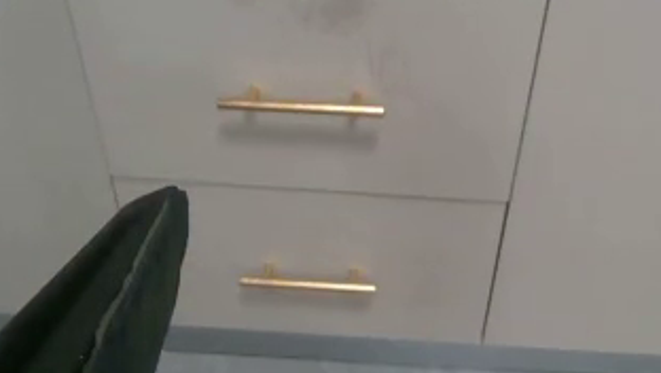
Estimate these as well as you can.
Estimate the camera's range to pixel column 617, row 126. 0.67 m
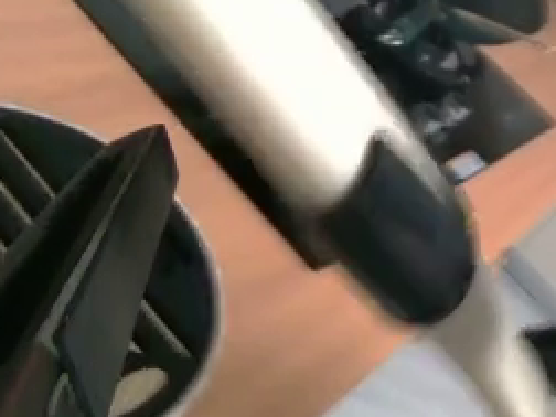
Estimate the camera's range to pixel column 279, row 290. 0.59 m
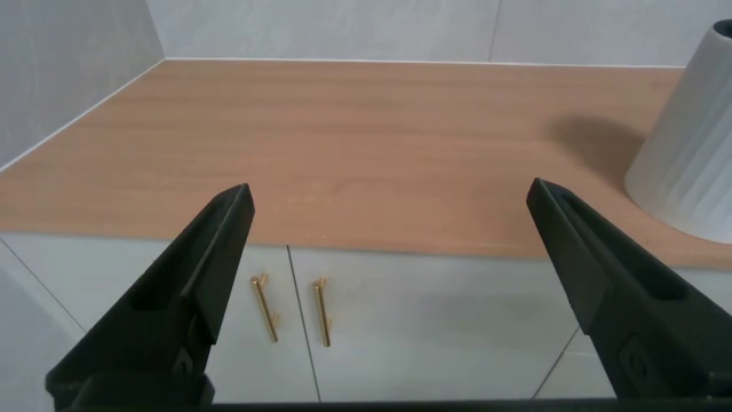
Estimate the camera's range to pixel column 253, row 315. 0.58 m
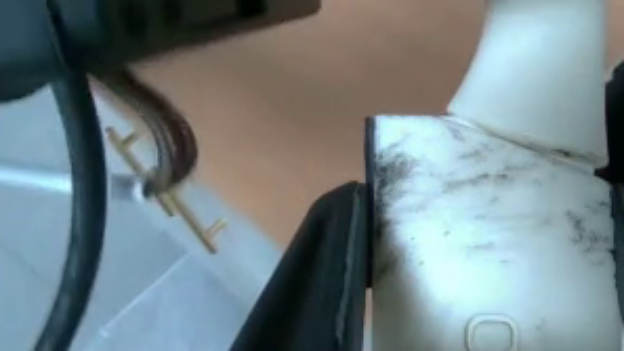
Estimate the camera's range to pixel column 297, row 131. 0.59 m
